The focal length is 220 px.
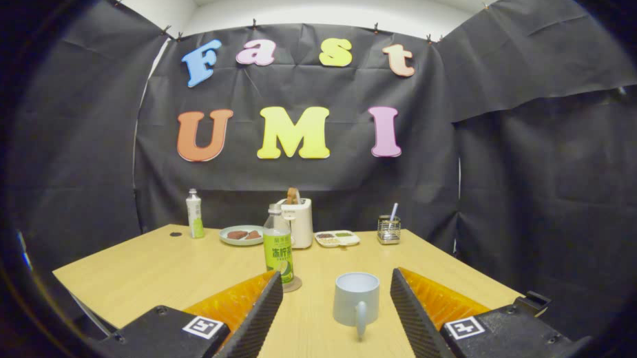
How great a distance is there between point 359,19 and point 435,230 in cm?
159.6

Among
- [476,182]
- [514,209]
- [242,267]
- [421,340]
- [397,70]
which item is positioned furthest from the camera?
[397,70]

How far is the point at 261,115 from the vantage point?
3.507ft

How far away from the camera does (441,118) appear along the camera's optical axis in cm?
106.4

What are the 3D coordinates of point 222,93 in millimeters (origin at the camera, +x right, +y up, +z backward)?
(-539, 539, -1056)

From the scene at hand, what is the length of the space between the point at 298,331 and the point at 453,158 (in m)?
1.168

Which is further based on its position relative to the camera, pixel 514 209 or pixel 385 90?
pixel 385 90

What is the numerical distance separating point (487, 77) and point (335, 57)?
2.772 ft

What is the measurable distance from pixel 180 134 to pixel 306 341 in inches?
46.91

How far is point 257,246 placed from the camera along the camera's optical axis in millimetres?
751

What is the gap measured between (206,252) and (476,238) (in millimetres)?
1206

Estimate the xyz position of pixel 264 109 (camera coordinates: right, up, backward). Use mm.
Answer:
(-283, 408, -1073)

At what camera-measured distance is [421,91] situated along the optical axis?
1.075 metres

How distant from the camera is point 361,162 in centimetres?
106.9

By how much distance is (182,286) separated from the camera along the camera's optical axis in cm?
38.9

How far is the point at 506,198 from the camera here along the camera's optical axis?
0.714 meters

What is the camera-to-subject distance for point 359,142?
1.073m

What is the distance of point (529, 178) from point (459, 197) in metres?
0.479

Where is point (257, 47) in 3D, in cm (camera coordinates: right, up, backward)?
(-39.4, 90.3, -107.2)

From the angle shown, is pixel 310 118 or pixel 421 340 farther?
pixel 310 118

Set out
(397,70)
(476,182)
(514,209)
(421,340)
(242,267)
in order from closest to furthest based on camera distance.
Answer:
(421,340) → (242,267) → (514,209) → (476,182) → (397,70)

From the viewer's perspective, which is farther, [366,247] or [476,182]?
[476,182]

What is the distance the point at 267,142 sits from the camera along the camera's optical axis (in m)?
1.064
